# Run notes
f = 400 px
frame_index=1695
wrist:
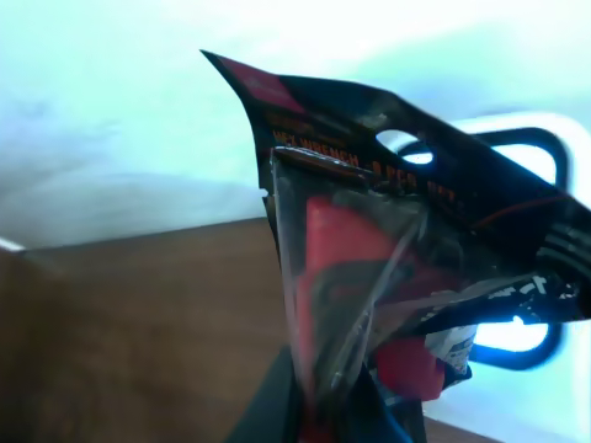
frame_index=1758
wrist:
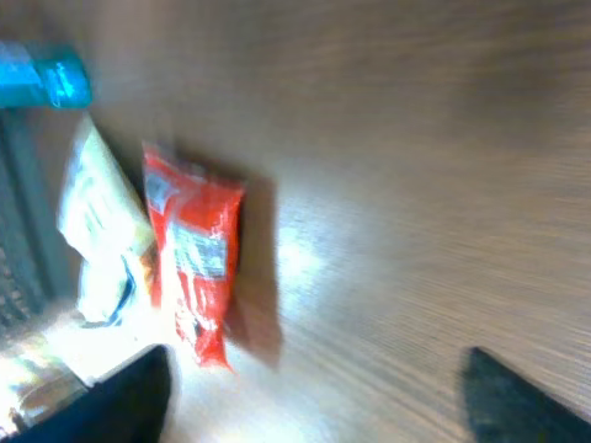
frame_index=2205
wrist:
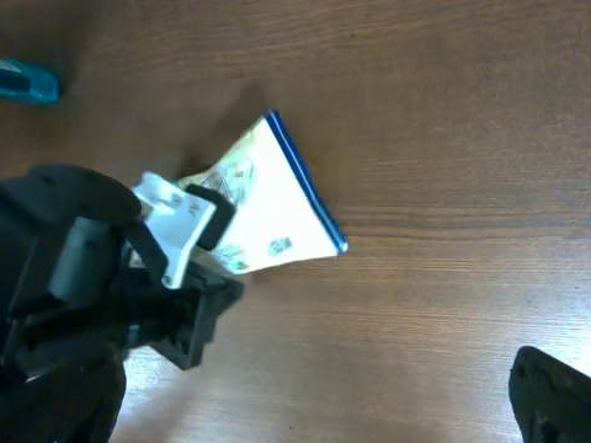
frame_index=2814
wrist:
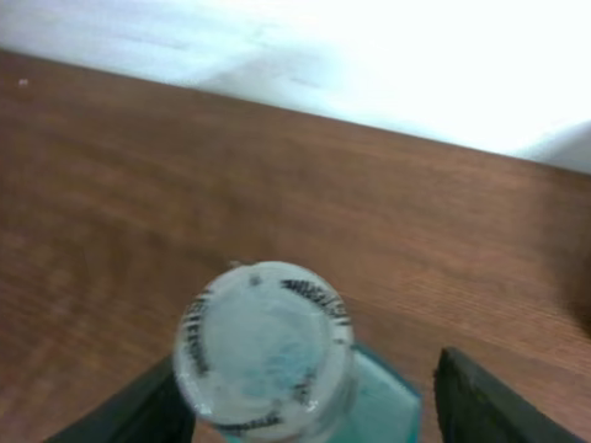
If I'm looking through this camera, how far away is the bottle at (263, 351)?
6.8 centimetres
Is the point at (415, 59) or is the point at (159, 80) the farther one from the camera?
the point at (159, 80)
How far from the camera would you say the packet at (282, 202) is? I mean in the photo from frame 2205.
36.3 centimetres
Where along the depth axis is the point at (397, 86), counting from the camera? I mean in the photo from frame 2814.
30.0 centimetres
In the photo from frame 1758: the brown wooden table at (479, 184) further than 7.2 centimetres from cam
yes
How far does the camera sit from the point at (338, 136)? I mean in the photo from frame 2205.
35.6 centimetres
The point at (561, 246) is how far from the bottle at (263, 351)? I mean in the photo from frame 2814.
26.2 centimetres
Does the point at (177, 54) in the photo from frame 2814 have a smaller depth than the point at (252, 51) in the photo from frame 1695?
no
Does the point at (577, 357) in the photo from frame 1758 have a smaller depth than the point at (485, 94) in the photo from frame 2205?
yes
